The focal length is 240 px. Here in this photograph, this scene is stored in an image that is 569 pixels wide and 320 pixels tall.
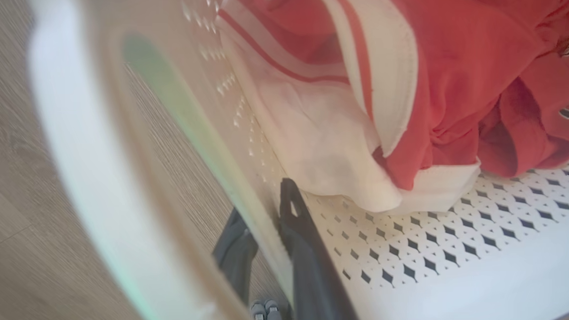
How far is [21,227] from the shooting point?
302 mm

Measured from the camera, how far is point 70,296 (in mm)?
358

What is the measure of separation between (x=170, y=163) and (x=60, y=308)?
1.059 ft

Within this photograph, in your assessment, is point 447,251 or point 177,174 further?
point 177,174

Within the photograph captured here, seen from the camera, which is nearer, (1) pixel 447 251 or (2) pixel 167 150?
(1) pixel 447 251

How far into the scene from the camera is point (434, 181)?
14.4 centimetres

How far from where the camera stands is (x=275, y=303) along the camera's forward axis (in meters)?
0.364

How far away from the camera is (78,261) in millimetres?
336

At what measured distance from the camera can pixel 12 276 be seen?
0.328 m

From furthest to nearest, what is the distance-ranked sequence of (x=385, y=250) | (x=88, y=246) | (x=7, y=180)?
1. (x=88, y=246)
2. (x=7, y=180)
3. (x=385, y=250)

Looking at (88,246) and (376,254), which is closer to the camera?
(376,254)

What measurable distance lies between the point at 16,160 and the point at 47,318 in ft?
0.934

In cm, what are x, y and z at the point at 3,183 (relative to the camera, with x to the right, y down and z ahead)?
(-35.1, 3.0, 27.7)

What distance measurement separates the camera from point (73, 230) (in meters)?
0.316

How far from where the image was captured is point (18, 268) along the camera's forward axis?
0.325 meters

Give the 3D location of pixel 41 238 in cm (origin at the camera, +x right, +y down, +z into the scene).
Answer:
(-33.4, 10.9, 31.3)

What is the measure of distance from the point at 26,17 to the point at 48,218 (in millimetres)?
243

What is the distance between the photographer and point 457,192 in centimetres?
15.3

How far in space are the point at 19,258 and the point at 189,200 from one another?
0.872 feet

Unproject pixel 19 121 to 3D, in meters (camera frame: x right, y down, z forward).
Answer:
(-0.302, -0.043, 0.254)

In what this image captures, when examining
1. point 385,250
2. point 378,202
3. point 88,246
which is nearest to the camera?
point 378,202

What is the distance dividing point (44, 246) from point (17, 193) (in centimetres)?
8.5

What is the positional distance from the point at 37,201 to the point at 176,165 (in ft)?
0.616
